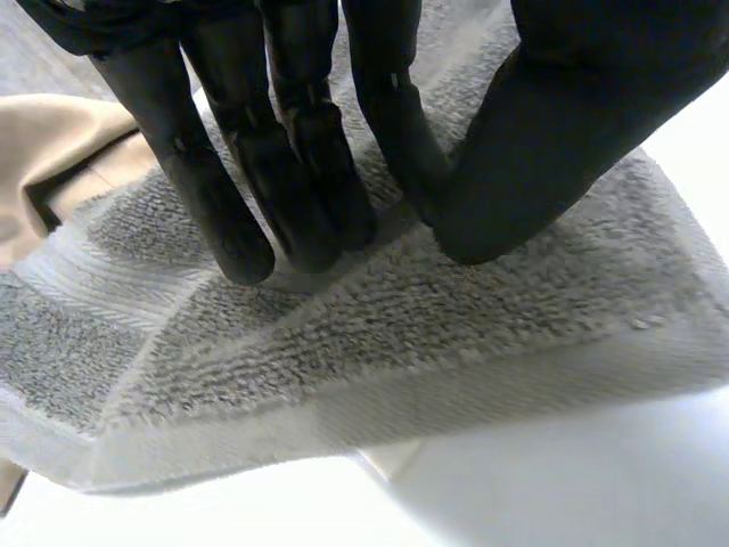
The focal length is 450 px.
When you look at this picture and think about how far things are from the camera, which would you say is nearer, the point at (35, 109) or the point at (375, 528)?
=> I'd say the point at (375, 528).
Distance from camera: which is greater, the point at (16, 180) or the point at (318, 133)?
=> The point at (16, 180).
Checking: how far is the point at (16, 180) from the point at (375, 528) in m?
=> approx 0.314 meters
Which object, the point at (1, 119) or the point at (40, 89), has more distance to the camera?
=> Farther: the point at (40, 89)
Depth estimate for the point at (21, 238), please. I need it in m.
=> Depth: 0.292 meters.
